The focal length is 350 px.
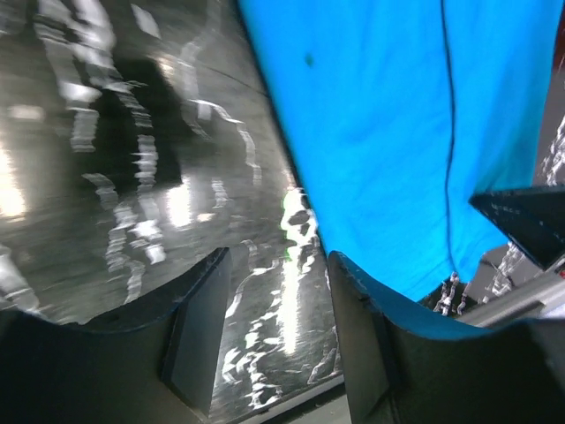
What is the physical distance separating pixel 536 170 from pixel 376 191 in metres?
0.215

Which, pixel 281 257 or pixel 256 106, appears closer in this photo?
pixel 256 106

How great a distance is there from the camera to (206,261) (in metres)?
0.127

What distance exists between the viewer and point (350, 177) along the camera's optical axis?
0.222m

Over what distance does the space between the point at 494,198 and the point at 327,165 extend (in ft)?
0.536

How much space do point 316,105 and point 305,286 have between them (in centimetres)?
13.3

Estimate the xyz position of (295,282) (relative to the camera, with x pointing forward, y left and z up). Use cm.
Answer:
(24.8, -0.8, -4.8)

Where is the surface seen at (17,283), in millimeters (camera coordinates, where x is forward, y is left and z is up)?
(160, 126, -32)

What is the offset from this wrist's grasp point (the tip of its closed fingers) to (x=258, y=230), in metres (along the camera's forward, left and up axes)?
(0.063, 0.014, 0.010)

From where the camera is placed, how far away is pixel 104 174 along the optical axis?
15.7 centimetres

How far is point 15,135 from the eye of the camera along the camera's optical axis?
0.136m

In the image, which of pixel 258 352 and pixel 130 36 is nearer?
pixel 130 36

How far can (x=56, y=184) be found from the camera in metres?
0.150

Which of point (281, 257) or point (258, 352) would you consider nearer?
point (281, 257)

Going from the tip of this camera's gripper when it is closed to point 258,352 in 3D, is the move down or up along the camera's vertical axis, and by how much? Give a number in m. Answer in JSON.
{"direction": "down", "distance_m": 0.086}

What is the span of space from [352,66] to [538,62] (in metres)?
0.178

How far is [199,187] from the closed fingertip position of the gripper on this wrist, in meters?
0.064

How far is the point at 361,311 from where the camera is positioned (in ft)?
0.305

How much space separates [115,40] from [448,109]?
8.17 inches

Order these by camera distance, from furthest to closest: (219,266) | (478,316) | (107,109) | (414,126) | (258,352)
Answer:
(478,316), (258,352), (414,126), (107,109), (219,266)

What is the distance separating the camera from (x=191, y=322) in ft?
0.296

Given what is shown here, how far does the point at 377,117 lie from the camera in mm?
210

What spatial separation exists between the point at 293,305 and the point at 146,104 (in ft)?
0.563

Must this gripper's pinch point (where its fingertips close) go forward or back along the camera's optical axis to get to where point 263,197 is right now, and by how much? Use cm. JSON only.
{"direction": "forward", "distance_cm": 5.4}

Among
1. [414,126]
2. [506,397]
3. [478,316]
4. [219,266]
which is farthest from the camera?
[478,316]

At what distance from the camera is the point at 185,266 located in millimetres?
199

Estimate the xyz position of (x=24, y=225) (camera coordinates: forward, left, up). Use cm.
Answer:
(15.1, 11.5, -0.5)
